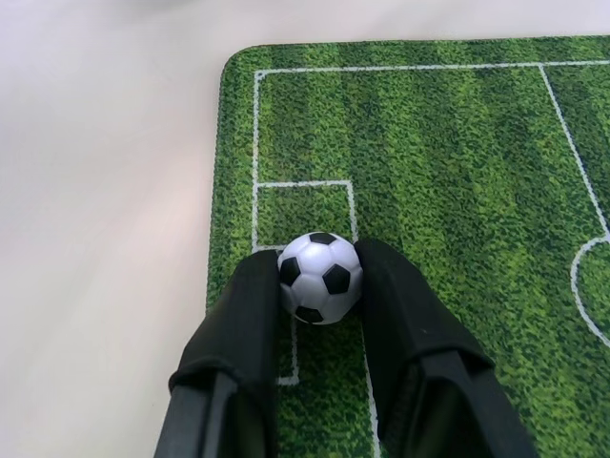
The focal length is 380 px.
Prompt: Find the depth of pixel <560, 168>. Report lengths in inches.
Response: 4.8

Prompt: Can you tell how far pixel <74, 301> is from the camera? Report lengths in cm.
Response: 11.0

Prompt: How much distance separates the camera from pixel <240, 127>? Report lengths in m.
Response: 0.125

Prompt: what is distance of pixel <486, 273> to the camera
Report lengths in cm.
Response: 10.9

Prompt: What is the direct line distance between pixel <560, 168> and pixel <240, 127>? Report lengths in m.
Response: 0.107

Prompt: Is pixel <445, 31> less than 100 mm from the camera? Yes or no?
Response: no

